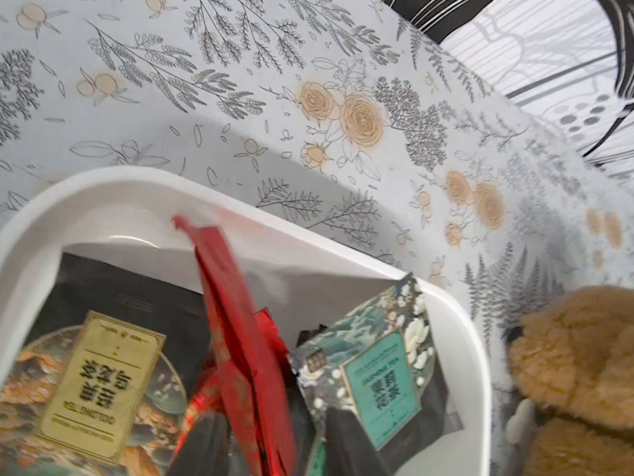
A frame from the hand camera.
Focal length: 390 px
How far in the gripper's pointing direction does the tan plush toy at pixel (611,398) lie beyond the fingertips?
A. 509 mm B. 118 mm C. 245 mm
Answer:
B
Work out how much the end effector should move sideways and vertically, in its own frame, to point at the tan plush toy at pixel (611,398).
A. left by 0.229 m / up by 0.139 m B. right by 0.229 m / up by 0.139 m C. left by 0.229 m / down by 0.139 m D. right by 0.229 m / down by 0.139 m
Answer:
D
